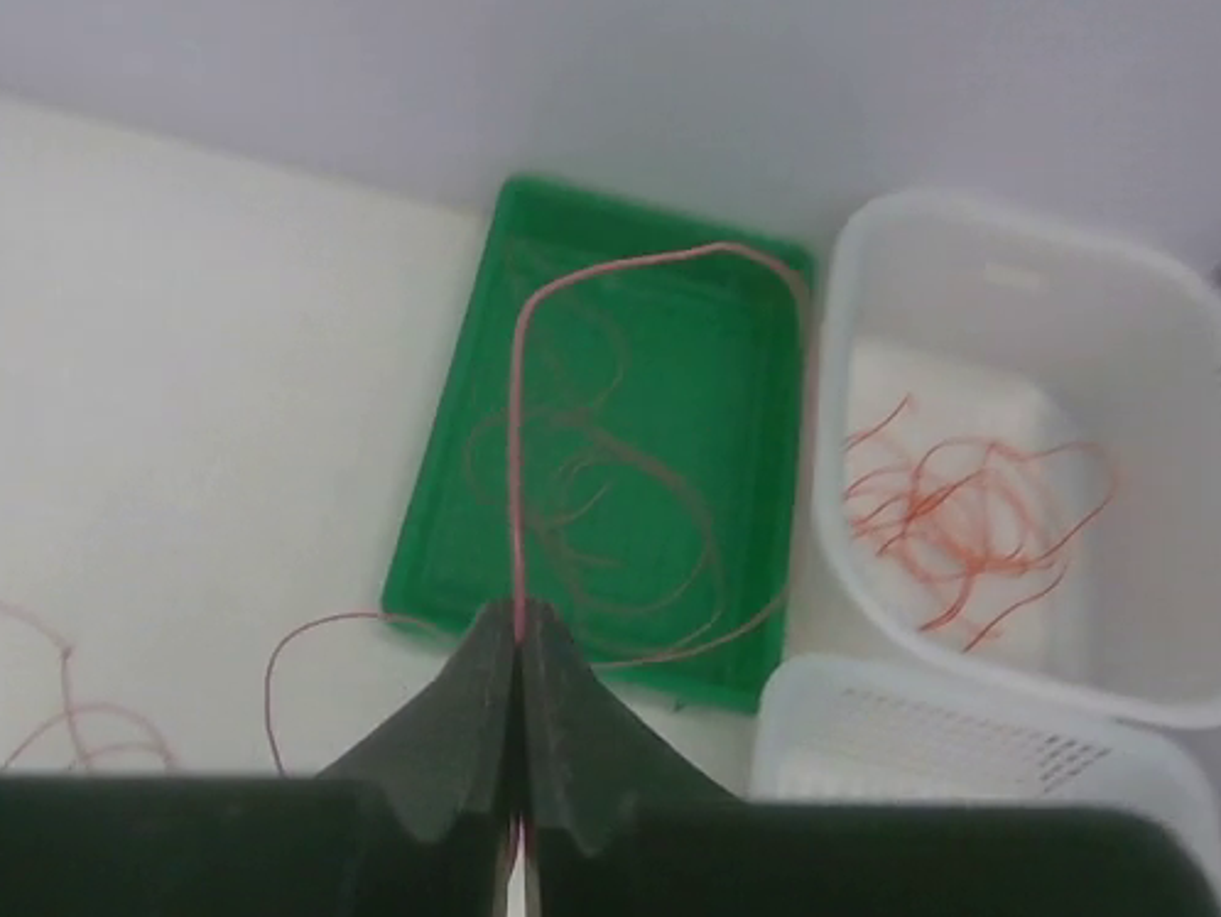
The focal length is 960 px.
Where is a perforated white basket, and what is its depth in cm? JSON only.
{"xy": [854, 731], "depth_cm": 58.5}
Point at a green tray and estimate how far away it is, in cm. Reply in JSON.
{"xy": [675, 364], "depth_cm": 75.5}
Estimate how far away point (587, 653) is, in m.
0.64
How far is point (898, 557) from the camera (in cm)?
69.4
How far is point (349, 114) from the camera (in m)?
0.74
